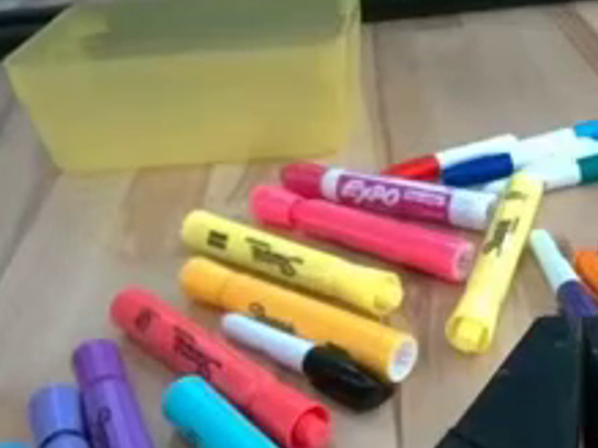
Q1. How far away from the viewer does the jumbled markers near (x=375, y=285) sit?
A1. Approx. 0.368 meters

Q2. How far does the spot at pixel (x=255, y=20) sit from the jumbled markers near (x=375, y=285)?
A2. Approx. 0.270 meters

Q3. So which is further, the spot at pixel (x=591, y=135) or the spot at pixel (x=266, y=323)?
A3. The spot at pixel (x=591, y=135)

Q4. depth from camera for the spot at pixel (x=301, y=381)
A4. Approx. 0.344 meters

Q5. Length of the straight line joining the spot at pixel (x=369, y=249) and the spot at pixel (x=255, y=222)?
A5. Approx. 0.074 meters

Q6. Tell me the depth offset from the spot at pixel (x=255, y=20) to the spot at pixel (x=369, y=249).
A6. Approx. -0.174 meters

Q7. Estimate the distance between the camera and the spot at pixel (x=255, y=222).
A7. Approx. 0.459 meters

